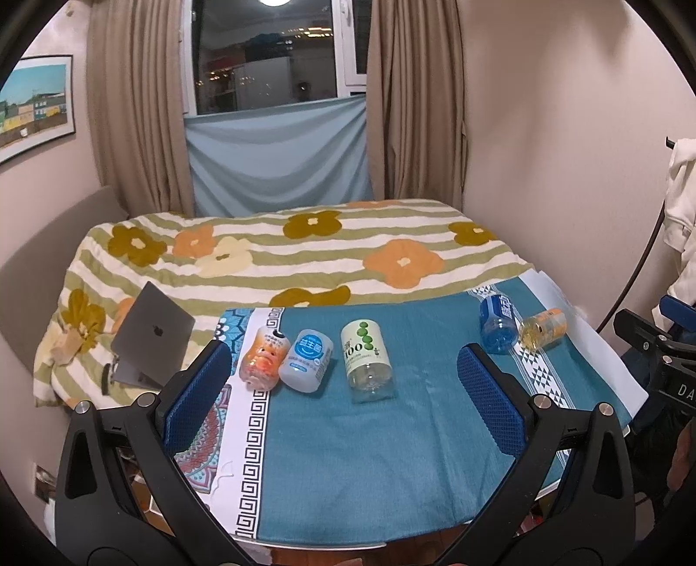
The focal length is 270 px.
I want to know how far the orange cup at (263, 364) is from the camera.
Options: 6.4 inches | 56.9 inches | 27.5 inches | 13.3 inches
13.3 inches
Estimate the distance between the camera and the teal cloth.
Options: 11.2 inches | 19.7 inches
11.2 inches
Determine whether the white-and-blue cup at (307, 362) is wider than 5 inches.
Options: No | Yes
No
The white-and-blue cup at (307, 362) or the grey laptop, farther from camera?
Options: the grey laptop | the white-and-blue cup
the grey laptop
Is it the floral striped bed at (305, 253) or the blue cup at (498, 322) that's farther from the camera?
Options: the floral striped bed | the blue cup
the floral striped bed
